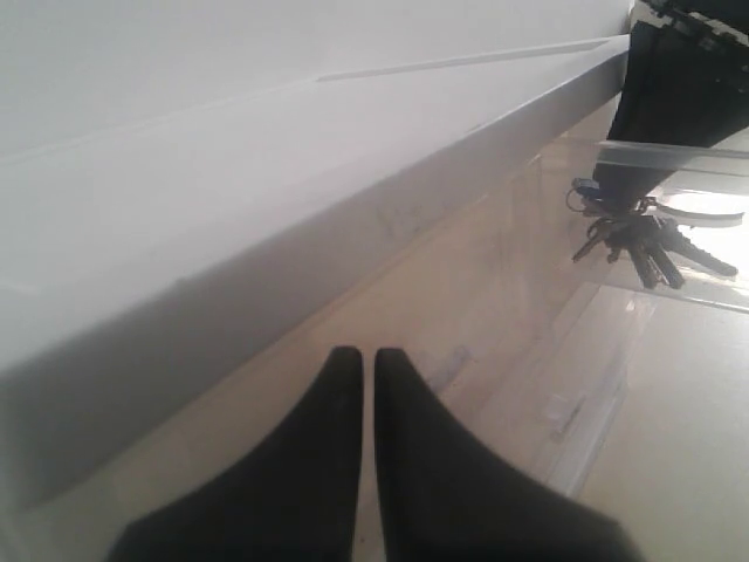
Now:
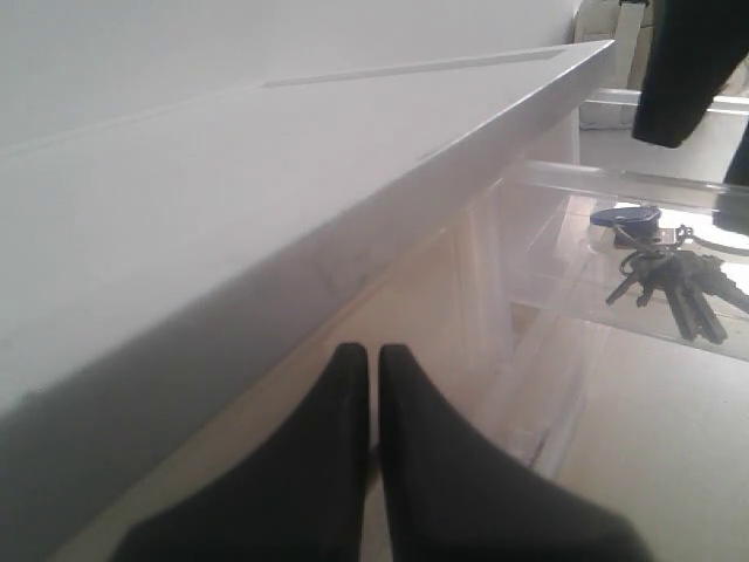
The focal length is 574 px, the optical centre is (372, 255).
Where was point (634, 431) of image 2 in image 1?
[677, 405]
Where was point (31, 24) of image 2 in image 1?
[130, 32]
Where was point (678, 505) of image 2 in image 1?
[718, 470]
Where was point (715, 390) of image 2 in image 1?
out of view
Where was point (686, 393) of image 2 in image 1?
[730, 371]
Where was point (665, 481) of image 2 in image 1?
[706, 449]
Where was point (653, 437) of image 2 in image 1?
[696, 410]
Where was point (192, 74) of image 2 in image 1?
[262, 74]
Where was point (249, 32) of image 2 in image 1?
[312, 35]
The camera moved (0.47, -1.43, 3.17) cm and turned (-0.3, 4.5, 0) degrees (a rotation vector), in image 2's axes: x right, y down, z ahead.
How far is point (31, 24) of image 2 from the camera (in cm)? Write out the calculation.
In image 1: (130, 32)
Lens distortion: small
Without the rotation = (130, 32) rotated by (0.3, -4.5, 0) degrees = (74, 20)
Shift in x = 74 - 31 = 43 px
Pixels from centre = 74 - 372 = -298 px
Depth = (focal length * move right - pixels from centre * move ahead) / shift = (574 * 0.47 - (-298) * 3.17) / 43 = (269.78 - (-944.66)) / 43 = 1214.44 / 43 = 28.2 cm
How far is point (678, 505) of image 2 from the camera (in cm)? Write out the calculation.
In image 1: (718, 470)
Lens distortion: small
Without the rotation = (718, 470) rotated by (0.3, -4.5, 0) degrees = (659, 458)
Shift in y = 458 - 505 = -47 px
Pixels from centre = 458 - 255 = 203 px
Depth = (focal length * move down - pixels from centre * move ahead) / shift = (574 * (-1.43) - 203 * 3.17) / (-47) = (-820.82 - 643.51) / (-47) = -1464.33 / (-47) = 31.2 cm
